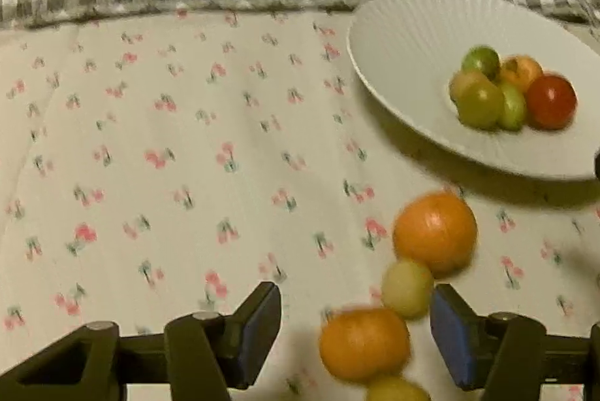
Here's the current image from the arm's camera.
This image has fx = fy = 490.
Which half of the photo, right or left, would you crop off to keep the part of the white fluted plate near (411,39)?
Left

Which half of the frame is the worse place to drop a tool that must not touch the part of the white fluted plate near (411,39), right or left?
Right

